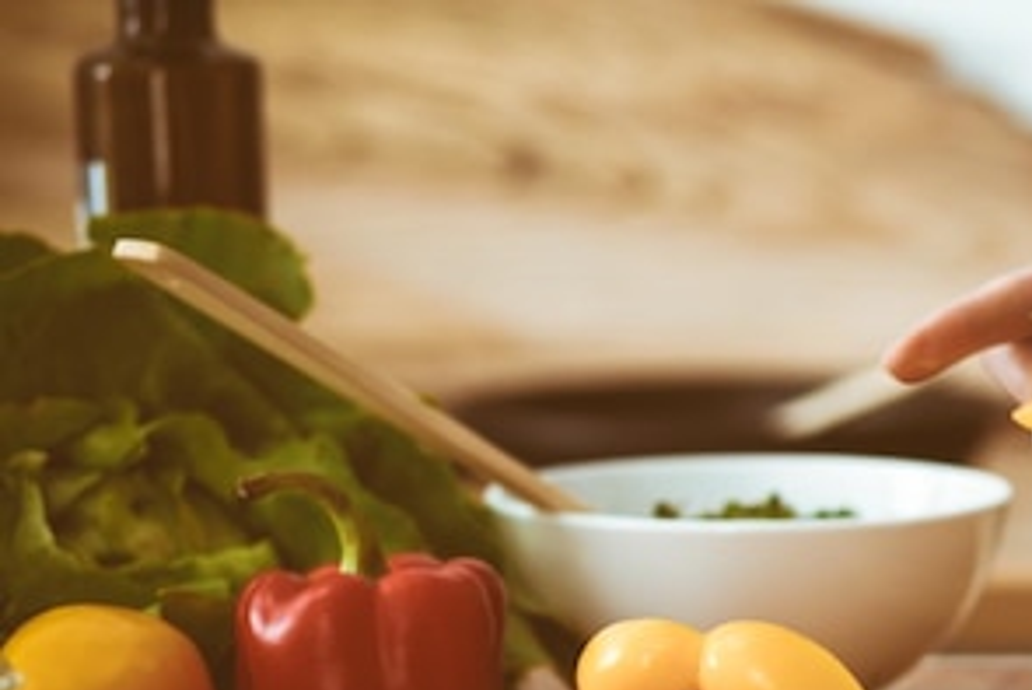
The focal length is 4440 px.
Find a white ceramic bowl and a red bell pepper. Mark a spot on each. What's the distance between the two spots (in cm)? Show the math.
White ceramic bowl: pixel (767, 558), depth ≈ 148.7 cm
Red bell pepper: pixel (369, 674), depth ≈ 137.9 cm
Difference in the image plane ≈ 12.3 cm
Depth difference = 148.7 - 137.9 = 10.8 cm
Distance = √(difference in the image plane² + depth difference²) = √(12.3² + 10.8²) = 16.4 cm
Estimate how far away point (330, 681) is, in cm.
137.4
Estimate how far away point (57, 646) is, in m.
1.321
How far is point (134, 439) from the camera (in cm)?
144.6
